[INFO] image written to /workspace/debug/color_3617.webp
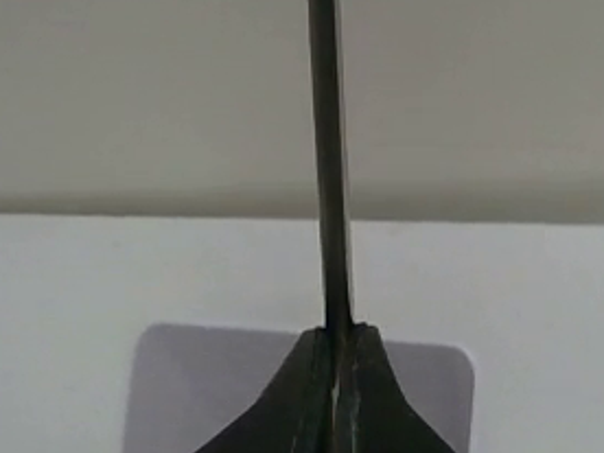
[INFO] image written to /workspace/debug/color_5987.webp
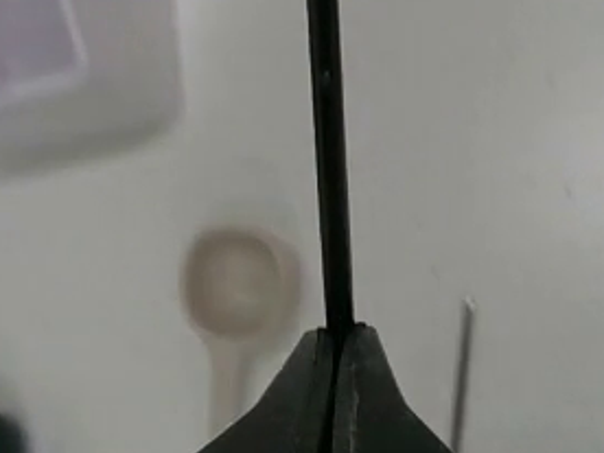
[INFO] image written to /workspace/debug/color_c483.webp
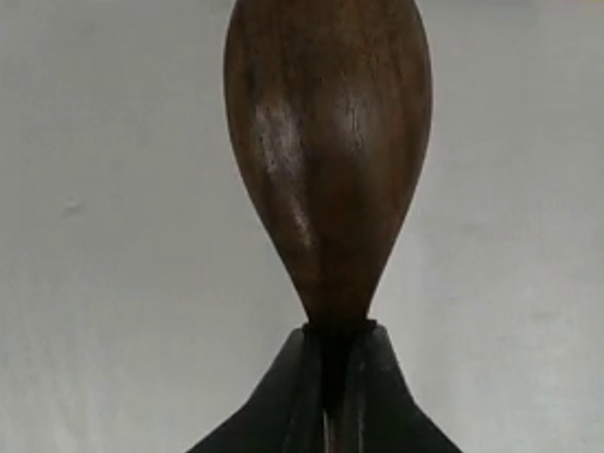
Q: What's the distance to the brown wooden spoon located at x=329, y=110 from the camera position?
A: The camera sees the brown wooden spoon located at x=329, y=110 at a depth of 12.3 cm.
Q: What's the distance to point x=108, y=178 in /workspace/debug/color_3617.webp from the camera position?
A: The distance between the lens and point x=108, y=178 in /workspace/debug/color_3617.webp is 43.7 cm.
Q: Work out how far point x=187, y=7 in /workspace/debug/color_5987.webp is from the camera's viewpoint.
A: Along the camera's viewing axis, point x=187, y=7 in /workspace/debug/color_5987.webp is 39.6 cm out.
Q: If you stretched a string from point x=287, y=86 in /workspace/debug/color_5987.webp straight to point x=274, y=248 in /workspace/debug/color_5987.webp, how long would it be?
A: The straight-line distance between point x=287, y=86 in /workspace/debug/color_5987.webp and point x=274, y=248 in /workspace/debug/color_5987.webp is 6.9 cm.
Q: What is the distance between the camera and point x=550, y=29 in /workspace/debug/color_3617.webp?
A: From the lens, point x=550, y=29 in /workspace/debug/color_3617.webp is about 31.2 cm away.
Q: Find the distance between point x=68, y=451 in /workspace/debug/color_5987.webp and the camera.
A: The picture puts point x=68, y=451 in /workspace/debug/color_5987.webp at a depth of 39.3 cm.
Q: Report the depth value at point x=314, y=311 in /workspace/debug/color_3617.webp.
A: Point x=314, y=311 in /workspace/debug/color_3617.webp lies at roughly 38.9 cm from the camera.
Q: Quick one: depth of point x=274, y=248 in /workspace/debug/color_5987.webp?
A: Point x=274, y=248 in /workspace/debug/color_5987.webp lies at roughly 36.5 cm from the camera.
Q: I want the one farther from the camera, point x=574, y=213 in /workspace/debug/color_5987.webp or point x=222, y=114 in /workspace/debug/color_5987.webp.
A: Between point x=574, y=213 in /workspace/debug/color_5987.webp and point x=222, y=114 in /workspace/debug/color_5987.webp, the greater distance from the camera belongs to point x=222, y=114 in /workspace/debug/color_5987.webp.
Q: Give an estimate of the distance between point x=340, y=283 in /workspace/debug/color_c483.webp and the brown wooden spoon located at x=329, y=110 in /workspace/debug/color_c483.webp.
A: Going straight from point x=340, y=283 in /workspace/debug/color_c483.webp to the brown wooden spoon located at x=329, y=110 in /workspace/debug/color_c483.webp covers 2.6 cm.
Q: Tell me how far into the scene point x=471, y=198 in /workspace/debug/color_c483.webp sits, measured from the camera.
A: From the look of it, point x=471, y=198 in /workspace/debug/color_c483.webp is 22.0 cm from the camera.
